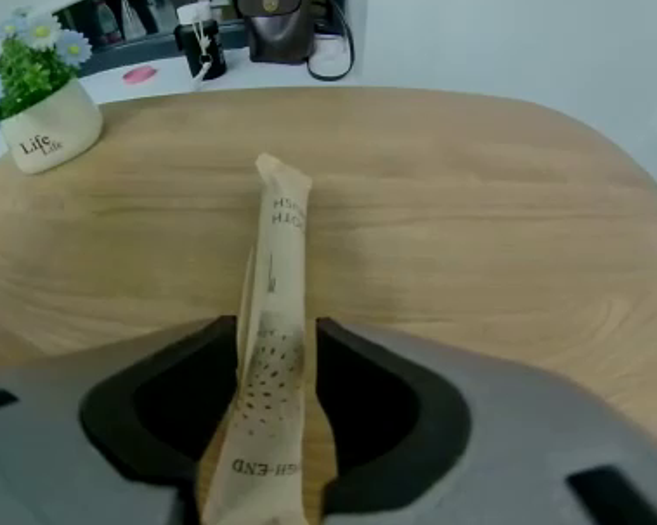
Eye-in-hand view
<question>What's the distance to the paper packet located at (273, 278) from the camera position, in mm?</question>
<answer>122 mm.</answer>
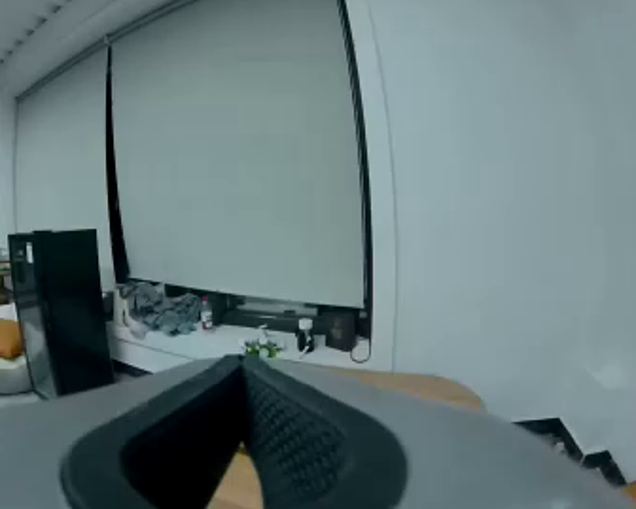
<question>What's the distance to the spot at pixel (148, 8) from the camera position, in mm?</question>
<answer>1310 mm.</answer>
